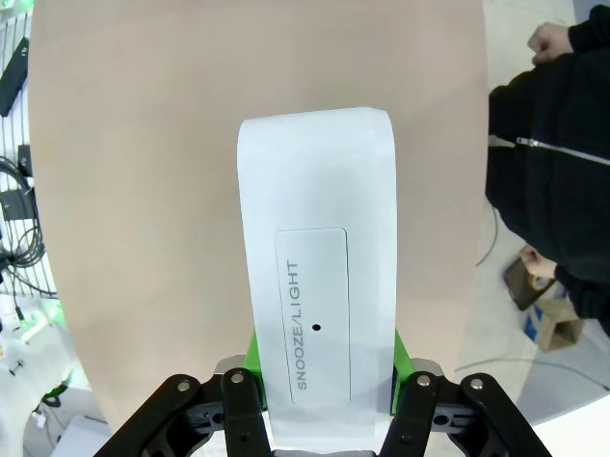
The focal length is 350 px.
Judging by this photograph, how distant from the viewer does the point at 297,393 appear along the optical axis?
108 millimetres

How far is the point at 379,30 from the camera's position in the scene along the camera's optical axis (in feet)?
1.14

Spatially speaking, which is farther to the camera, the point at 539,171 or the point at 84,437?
the point at 84,437

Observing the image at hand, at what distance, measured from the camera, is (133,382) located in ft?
1.55

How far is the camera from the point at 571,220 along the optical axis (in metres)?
0.35

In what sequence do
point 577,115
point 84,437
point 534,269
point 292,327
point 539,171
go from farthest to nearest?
1. point 84,437
2. point 534,269
3. point 539,171
4. point 577,115
5. point 292,327

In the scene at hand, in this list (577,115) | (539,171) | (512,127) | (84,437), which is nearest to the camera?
(577,115)

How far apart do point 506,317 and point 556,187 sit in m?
1.43

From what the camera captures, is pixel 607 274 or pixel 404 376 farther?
pixel 607 274

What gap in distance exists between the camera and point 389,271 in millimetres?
97

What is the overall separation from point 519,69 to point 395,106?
1.23 metres

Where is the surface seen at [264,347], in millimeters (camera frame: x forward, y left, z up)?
(105, 13, -37)

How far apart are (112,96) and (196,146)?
0.13 meters

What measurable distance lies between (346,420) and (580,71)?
1.602ft

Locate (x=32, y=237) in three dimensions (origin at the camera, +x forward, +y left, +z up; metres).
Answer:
(0.539, 0.535, -0.015)

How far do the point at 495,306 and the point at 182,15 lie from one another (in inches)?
66.82

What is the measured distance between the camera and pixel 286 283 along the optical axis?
9.9 centimetres

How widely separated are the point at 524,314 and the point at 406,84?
165.8 centimetres

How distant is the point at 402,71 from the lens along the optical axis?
360 millimetres

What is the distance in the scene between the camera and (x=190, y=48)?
1.133 ft

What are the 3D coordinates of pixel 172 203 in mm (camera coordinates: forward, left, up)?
(396, 158, 30)

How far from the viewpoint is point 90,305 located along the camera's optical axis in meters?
0.43

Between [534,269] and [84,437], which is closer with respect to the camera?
[534,269]
